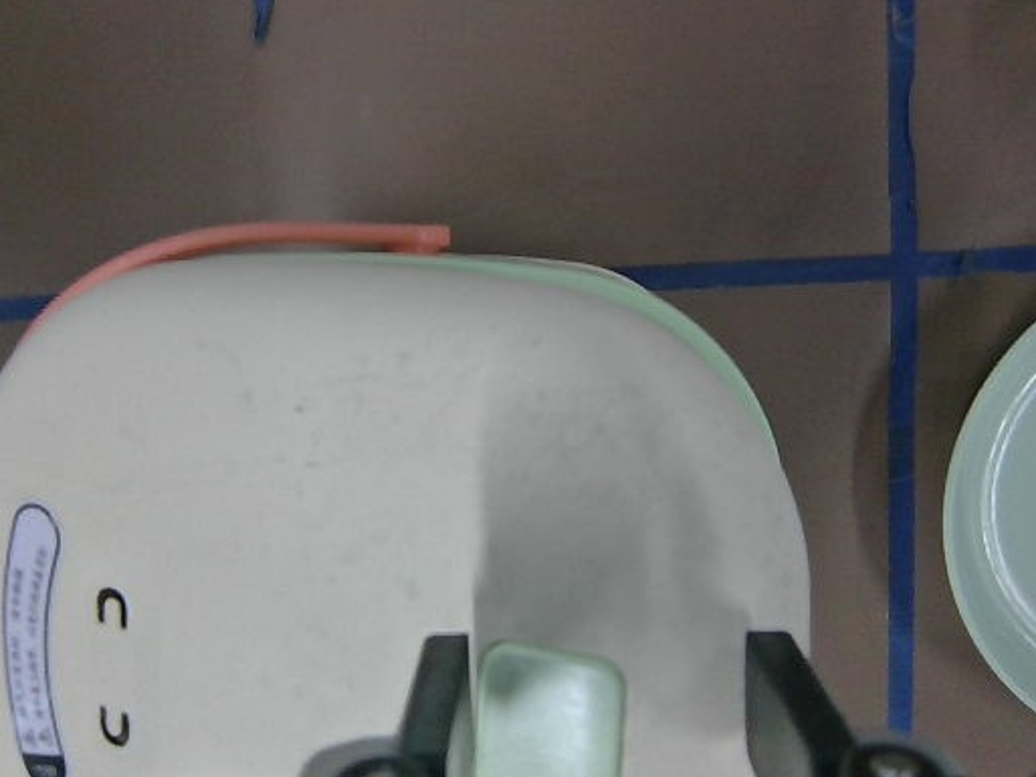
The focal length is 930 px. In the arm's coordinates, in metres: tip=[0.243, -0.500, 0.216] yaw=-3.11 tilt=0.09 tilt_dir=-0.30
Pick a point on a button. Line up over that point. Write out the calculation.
Button: at (546, 739)
Where the gripper would land: (609, 673)
Gap right in the picture ≈ -0.011 m
Gap up in the picture ≈ -0.010 m
Picture right, in the arm's axes = (cos(yaw), sin(yaw)) = (cos(-3.11), sin(-3.11)) = (-1.000, -0.032)
Picture up, in the arm's axes = (-sin(yaw), cos(yaw)) = (0.032, -1.000)
Move = gap right * picture right + gap up * picture up = -0.011 * (-1.000, -0.032) + (-0.010) * (0.032, -1.000) = (0.011, 0.010) m
Target = tip + move = (0.243, -0.500) + (0.011, 0.010) = (0.254, -0.490) m
Distance to move = sqrt(0.011^2 + 0.010^2) = 0.015 m
Lined up before the move (within 0.02 m)? 0.015 < 0.02, so yes
